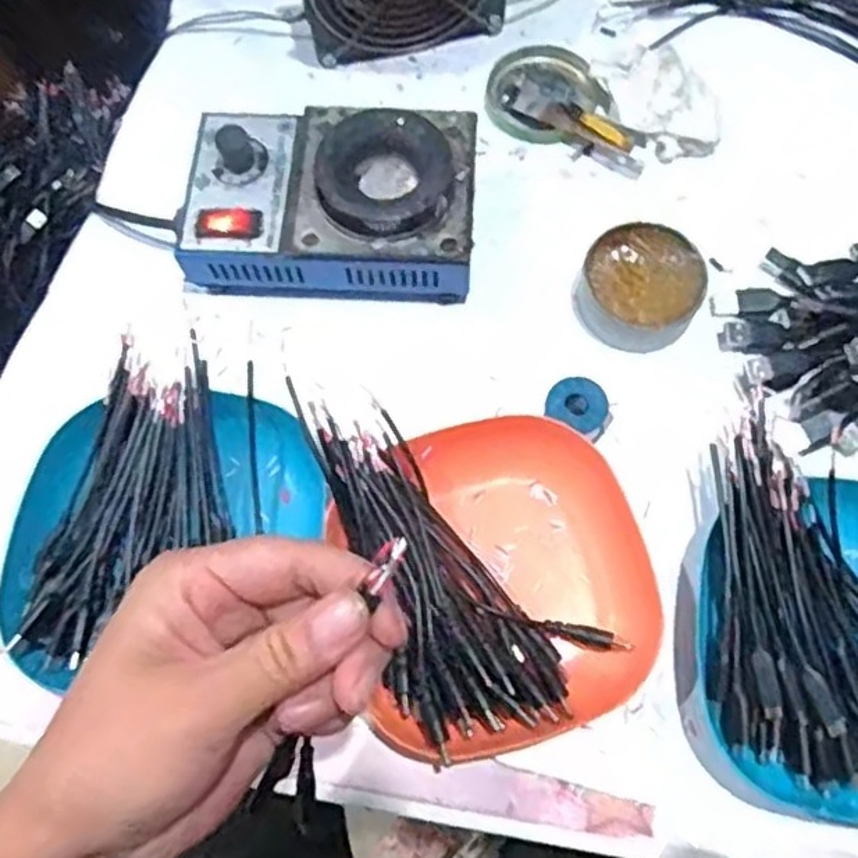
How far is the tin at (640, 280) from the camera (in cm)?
45.1
